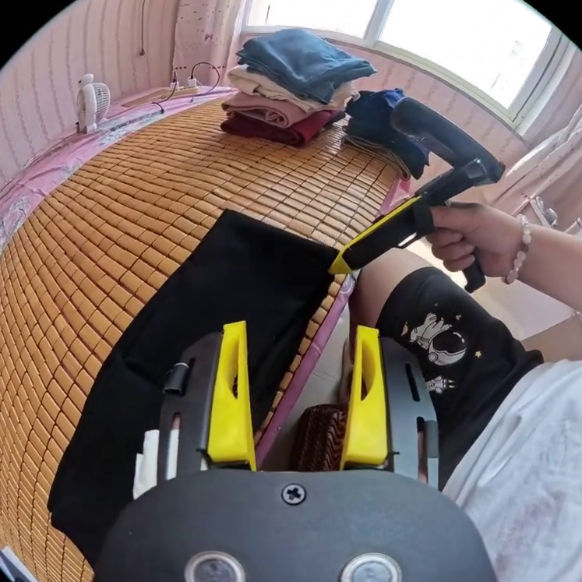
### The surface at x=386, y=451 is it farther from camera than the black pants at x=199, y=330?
No

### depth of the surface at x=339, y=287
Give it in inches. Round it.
13 inches

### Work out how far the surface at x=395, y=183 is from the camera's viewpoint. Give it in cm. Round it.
52 centimetres

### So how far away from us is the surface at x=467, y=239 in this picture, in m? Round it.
0.17 metres

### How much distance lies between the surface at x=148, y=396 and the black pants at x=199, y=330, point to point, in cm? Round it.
10 centimetres

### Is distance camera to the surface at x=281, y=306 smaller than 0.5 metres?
Yes

